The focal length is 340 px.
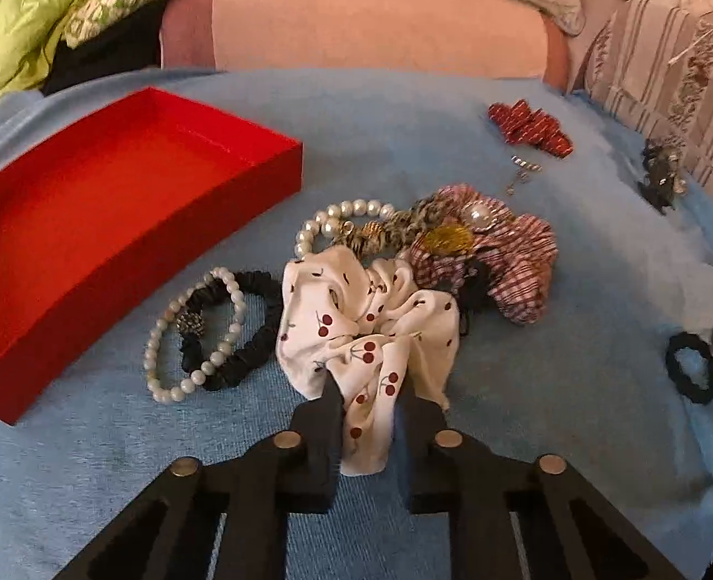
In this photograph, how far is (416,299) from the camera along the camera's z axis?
0.136 meters

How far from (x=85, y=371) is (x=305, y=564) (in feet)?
0.430

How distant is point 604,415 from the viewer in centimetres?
13.0

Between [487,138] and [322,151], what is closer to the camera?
[322,151]

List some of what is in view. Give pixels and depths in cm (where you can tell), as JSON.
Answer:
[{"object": "bigger pearl bracelet", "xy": [337, 222]}, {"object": "red box", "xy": [112, 226], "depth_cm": 17.9}, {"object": "blue blanket", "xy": [562, 304], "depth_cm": 17.6}, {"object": "white cherry scrunchie", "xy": [370, 319], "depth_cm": 12.5}, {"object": "black scrunchie", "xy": [255, 326], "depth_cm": 15.2}, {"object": "pink checked scrunchie", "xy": [513, 260], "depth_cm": 15.5}]

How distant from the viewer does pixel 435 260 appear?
0.549ft

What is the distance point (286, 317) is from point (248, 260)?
70 millimetres

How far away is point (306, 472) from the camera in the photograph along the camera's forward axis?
7.0 cm

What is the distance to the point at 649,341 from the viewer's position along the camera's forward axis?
160 millimetres

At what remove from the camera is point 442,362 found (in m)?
0.131

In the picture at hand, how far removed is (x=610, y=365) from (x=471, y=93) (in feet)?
1.373

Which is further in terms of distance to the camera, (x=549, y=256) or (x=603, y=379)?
(x=549, y=256)

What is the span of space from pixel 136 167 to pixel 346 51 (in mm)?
393

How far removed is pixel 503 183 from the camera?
25.4 cm

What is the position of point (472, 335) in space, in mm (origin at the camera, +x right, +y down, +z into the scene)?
(56, 22, 157)

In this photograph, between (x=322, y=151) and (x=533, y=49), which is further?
(x=533, y=49)

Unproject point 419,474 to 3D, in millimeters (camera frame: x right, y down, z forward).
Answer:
(14, 42, 69)

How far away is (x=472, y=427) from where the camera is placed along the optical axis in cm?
12.7
